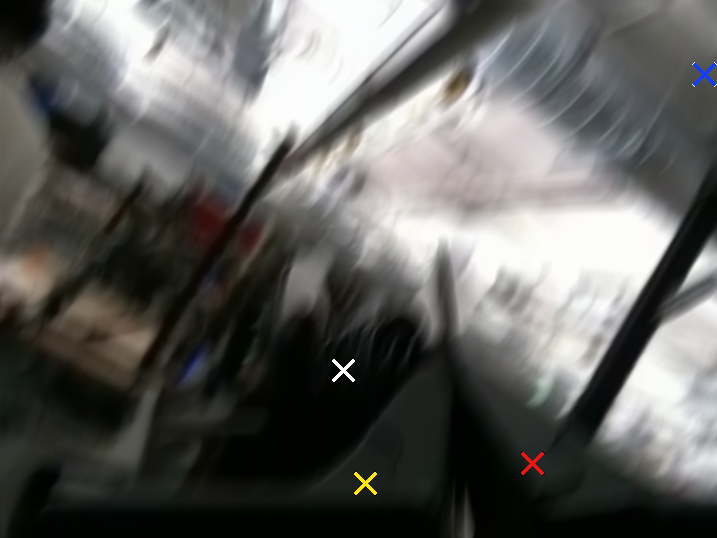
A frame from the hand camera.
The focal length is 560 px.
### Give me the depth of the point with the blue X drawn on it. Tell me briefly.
Its depth is about 252.7 cm.

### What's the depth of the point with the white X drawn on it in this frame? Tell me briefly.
Maybe 12.1 cm.

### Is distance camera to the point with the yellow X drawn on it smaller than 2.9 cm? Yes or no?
No

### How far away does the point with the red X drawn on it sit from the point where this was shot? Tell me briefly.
The point with the red X drawn on it sits about 6.3 cm away.

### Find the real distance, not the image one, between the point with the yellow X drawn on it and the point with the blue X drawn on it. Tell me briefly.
Close to 310.3 cm.

